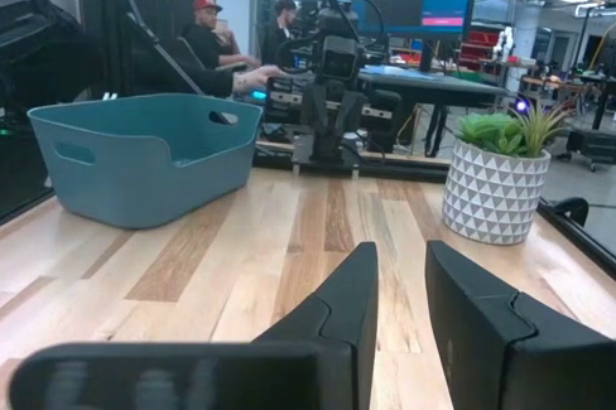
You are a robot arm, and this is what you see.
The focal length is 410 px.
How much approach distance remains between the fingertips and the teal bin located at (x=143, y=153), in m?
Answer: 0.327
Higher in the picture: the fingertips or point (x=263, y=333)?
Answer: the fingertips
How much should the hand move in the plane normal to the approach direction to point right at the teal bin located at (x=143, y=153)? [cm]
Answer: 24.8 to the left, 6.6 down
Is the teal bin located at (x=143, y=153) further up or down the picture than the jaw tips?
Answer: up
